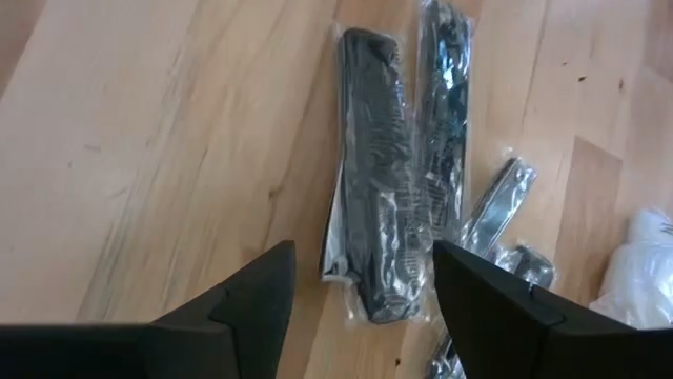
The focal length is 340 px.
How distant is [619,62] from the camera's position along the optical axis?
226mm

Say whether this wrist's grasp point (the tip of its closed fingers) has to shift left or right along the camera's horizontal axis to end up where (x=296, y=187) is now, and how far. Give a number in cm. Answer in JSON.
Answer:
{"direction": "left", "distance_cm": 2.8}

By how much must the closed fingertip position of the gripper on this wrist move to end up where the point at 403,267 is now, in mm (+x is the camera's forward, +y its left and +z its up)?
(23, -15, -10)

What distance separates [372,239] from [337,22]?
10.0cm

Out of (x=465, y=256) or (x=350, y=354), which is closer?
(x=465, y=256)

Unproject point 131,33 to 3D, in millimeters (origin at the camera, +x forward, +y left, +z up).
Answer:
(126, 77, 59)

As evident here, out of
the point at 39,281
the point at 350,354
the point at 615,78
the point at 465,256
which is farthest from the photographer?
the point at 615,78

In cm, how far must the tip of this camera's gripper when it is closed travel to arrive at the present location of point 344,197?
3.2

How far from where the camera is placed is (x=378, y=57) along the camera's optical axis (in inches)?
6.04

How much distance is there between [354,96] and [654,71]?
0.240 meters

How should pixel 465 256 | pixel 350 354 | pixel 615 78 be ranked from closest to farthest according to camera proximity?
1. pixel 465 256
2. pixel 350 354
3. pixel 615 78

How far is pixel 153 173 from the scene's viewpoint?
0.126 meters

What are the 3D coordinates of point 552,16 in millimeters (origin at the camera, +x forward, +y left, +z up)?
(205, -131, 108)

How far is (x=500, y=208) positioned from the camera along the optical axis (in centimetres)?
16.8

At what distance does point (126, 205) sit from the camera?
4.82 inches

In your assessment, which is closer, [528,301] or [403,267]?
[528,301]

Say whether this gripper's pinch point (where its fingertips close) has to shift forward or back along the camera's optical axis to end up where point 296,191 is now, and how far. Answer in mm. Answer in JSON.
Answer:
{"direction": "forward", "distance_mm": 35}

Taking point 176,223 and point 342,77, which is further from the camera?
point 342,77

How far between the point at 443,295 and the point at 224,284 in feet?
0.199

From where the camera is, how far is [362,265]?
0.424 ft

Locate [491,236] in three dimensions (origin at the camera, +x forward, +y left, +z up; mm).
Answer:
(168, -76, -22)

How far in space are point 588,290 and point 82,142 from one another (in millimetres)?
268

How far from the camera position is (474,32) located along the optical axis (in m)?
0.183

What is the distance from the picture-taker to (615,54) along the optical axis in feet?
0.737

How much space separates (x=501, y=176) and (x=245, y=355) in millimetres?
154

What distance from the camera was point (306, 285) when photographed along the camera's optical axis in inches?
5.66

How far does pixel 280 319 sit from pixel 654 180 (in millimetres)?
278
